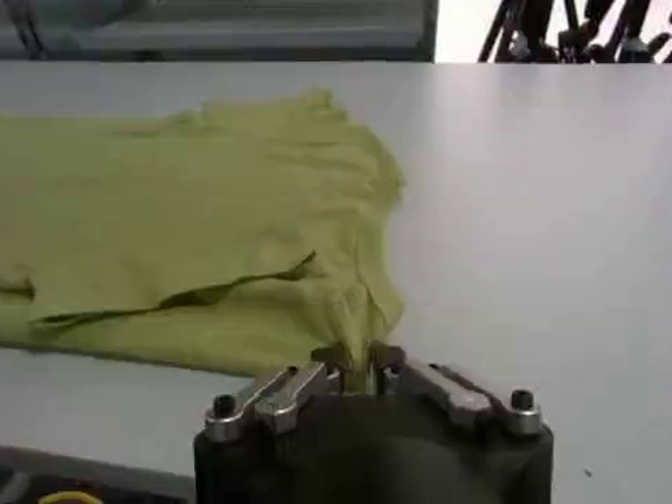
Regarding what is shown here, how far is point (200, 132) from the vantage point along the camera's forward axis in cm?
47.8

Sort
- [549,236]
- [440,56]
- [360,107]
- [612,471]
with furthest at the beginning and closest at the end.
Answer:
1. [440,56]
2. [360,107]
3. [549,236]
4. [612,471]

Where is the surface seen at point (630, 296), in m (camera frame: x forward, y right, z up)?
(0.261, 0.174, -0.026)

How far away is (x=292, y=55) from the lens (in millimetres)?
1409

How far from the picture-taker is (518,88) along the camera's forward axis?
538mm

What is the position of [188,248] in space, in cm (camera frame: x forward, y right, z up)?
(31.8, -10.3, 0.2)

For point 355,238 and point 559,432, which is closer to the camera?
point 559,432

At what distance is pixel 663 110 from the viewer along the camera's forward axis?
46.9cm

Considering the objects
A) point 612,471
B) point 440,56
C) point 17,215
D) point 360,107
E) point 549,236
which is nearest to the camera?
point 612,471

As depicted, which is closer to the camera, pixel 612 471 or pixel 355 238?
pixel 612 471

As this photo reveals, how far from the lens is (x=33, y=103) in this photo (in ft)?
1.948

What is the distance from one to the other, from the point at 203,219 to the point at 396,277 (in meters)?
0.157

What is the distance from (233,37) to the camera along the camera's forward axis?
1.132 meters

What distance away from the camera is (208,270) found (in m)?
0.294

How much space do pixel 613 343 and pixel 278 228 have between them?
221 mm

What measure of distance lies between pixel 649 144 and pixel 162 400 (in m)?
0.454

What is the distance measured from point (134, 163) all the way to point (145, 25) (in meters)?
1.037

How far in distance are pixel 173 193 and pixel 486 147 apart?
0.932 ft

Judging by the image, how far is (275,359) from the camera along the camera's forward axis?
234 mm

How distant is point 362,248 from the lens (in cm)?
30.6

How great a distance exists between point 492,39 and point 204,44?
2.585ft

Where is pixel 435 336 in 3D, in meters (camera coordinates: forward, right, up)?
(0.246, 0.055, -0.046)
